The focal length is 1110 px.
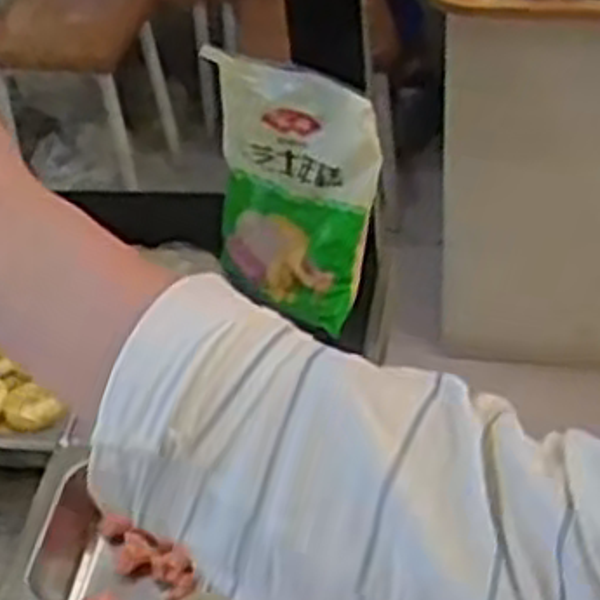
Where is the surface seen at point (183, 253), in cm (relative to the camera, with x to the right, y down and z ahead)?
(-11.4, -4.4, 111.0)

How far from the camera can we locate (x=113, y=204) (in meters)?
1.100

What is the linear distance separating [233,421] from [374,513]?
5.5cm

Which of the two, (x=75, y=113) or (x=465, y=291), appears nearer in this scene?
(x=465, y=291)

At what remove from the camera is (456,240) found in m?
1.883

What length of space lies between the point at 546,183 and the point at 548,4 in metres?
0.320

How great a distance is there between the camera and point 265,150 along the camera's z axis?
100.4 centimetres

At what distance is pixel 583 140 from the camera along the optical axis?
5.466 feet

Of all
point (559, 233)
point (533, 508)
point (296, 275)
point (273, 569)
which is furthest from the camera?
point (559, 233)

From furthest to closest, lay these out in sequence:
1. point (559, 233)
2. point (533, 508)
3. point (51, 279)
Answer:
1. point (559, 233)
2. point (51, 279)
3. point (533, 508)

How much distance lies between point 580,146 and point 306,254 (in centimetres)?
82.1

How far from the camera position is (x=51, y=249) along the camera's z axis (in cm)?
39.7

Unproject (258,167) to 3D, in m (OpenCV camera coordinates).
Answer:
(-0.037, -0.116, 1.023)

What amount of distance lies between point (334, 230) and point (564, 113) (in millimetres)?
772

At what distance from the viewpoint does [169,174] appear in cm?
273.5

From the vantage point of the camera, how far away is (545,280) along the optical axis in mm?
1888

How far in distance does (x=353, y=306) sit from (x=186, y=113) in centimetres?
167.3

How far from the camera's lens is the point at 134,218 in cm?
110.7

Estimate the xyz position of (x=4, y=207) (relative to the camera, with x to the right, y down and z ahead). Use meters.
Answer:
(-0.102, -0.031, 0.398)

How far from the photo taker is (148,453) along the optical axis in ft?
1.153

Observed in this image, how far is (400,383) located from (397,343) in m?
1.601

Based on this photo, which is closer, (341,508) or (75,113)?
(341,508)

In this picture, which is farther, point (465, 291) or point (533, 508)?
point (465, 291)
